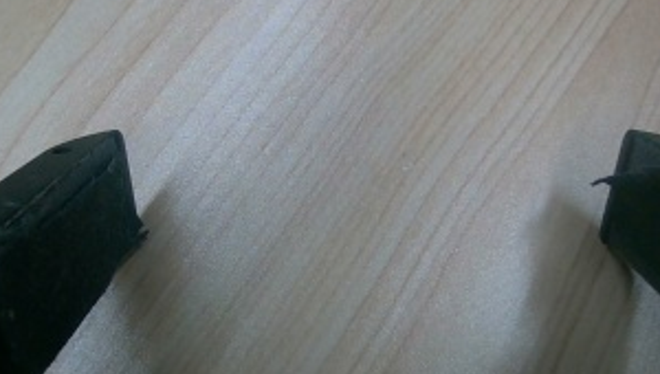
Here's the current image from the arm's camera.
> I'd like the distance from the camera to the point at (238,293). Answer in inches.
3.6 inches
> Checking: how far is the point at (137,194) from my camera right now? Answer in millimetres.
99 millimetres
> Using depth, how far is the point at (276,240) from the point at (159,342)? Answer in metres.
0.028 metres
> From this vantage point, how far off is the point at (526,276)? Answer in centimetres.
9.2 centimetres
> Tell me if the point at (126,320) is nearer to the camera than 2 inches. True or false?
False
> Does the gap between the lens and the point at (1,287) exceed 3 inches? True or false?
False
